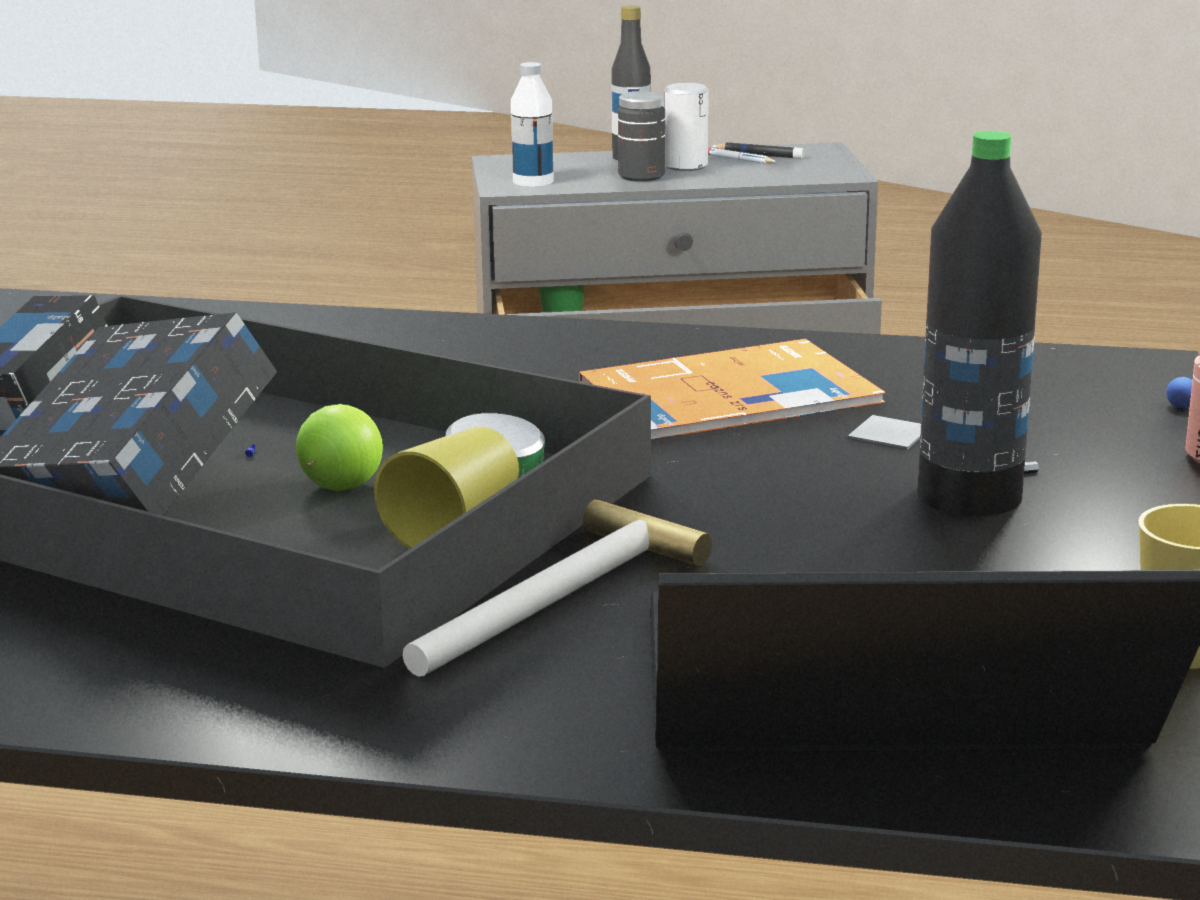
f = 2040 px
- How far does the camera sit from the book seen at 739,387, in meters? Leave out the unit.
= 1.95
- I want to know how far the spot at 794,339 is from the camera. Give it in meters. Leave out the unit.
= 2.11
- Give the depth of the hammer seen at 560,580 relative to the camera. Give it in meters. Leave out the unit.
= 1.54
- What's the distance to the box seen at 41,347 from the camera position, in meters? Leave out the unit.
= 1.77
